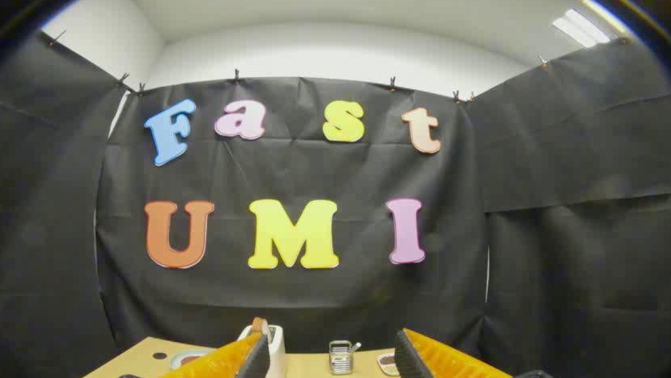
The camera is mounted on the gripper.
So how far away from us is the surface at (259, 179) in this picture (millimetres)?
1047 millimetres.
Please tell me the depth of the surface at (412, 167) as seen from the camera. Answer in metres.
1.167 metres.
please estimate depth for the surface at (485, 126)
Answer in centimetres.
117.3 centimetres.
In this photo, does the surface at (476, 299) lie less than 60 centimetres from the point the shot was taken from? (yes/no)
No.
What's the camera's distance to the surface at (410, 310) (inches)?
37.2 inches.
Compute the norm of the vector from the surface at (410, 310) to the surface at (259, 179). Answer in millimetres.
884 millimetres.
